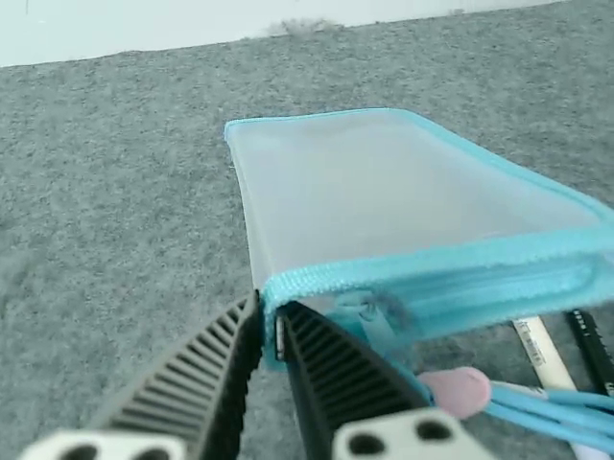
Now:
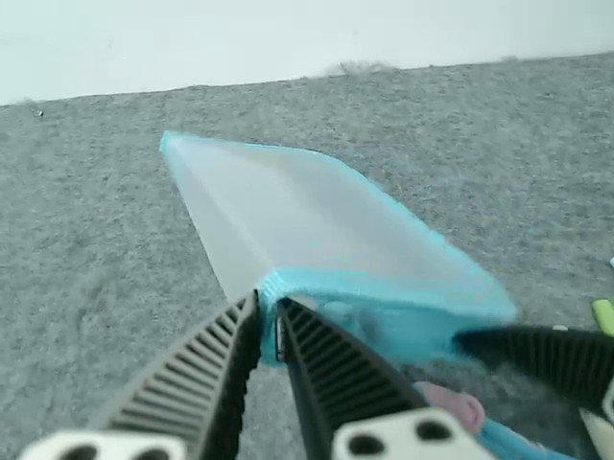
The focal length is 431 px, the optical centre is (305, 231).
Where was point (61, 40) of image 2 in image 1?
out of view
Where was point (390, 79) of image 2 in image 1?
[336, 37]
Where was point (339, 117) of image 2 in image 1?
[282, 78]
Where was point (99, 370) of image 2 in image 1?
[27, 360]
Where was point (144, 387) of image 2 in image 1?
on the gripper
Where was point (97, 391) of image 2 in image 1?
[26, 381]
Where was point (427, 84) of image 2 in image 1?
[373, 41]
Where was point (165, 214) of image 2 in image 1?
[97, 189]
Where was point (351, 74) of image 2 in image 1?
[294, 33]
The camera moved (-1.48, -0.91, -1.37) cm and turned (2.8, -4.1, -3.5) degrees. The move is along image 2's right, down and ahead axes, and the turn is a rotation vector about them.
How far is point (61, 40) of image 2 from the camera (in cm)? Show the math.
Match in image 1: out of view, so can't triangulate
Estimated depth ≈ 39.0 cm
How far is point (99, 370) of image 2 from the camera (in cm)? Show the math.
Match in image 1: (27, 360)
Lens distortion: small
Without the rotation = (27, 360) rotated by (-2.8, 4.1, 3.5) degrees = (58, 361)
Parallax in x = 58 − 99 = -41 px
Pixels from centre = 58 − 305 = -247 px
Depth = (focal length × move right − pixels from centre × move ahead) / parallax = (431 × (-1.48) − (-247) × (-1.37)) / (-41) = (-637.88 − 338.39) / (-41) = -976.27 / (-41) = 23.8 cm
